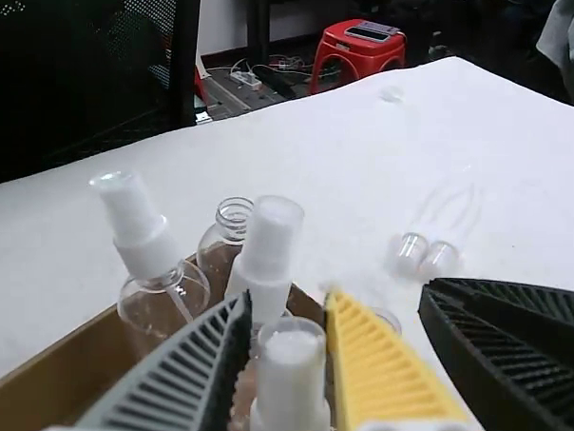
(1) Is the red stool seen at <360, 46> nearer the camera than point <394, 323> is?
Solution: no
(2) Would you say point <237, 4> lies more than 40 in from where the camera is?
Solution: yes
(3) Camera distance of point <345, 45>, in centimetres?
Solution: Roughly 165.4 cm from the viewpoint.
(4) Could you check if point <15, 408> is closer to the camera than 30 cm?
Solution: yes
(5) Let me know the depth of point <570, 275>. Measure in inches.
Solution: Roughly 13.4 in.
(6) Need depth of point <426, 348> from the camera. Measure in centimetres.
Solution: About 29.3 cm from the camera.
